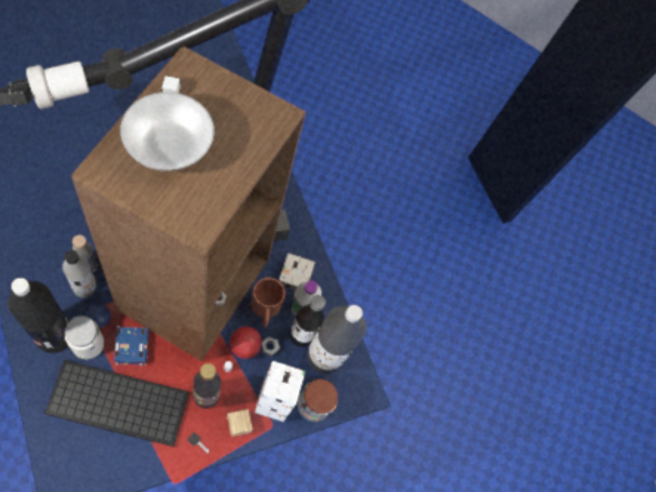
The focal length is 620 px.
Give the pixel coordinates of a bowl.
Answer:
[166, 131]

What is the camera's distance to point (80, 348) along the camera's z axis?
1.31 m

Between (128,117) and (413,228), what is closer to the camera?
(128,117)

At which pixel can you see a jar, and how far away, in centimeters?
(317, 400), 135.3 centimeters

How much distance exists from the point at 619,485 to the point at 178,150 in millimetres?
2234

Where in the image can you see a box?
[131, 346]

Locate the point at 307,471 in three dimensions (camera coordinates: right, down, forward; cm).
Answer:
(-7.8, 82.4, 221.9)

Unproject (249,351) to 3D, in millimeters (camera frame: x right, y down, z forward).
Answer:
(-184, 245, 1414)

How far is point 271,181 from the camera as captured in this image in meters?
1.27

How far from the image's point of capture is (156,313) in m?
1.30

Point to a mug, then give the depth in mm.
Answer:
[267,297], 1540 mm

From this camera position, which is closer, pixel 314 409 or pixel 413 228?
pixel 314 409

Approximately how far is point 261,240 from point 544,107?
56.41 inches

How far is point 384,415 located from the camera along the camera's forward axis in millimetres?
2371

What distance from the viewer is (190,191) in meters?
0.96

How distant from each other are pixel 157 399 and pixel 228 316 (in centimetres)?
26.4

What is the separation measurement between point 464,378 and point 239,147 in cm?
177.3

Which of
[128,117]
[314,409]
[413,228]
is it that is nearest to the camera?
[128,117]

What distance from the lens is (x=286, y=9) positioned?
1.21 metres

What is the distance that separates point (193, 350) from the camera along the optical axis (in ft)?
4.57

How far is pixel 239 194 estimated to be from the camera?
0.97m
